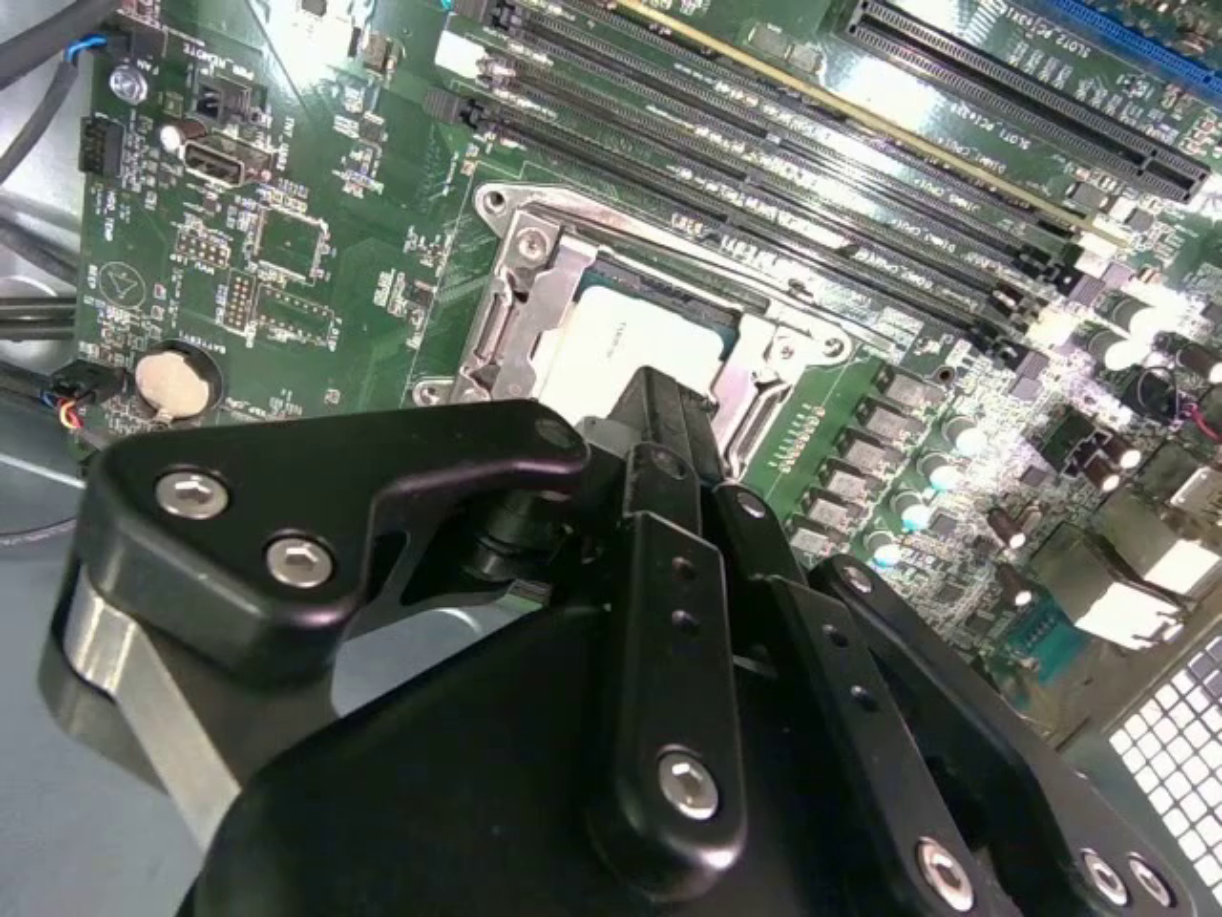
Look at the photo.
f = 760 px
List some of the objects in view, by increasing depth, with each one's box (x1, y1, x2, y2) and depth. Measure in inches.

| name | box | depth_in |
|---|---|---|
| black cable | [0, 59, 78, 185] | 5.9 |
| green motherboard | [78, 0, 1222, 669] | 7.4 |
| black cable | [0, 216, 78, 287] | 8.2 |
| black cable | [0, 296, 76, 323] | 8.5 |

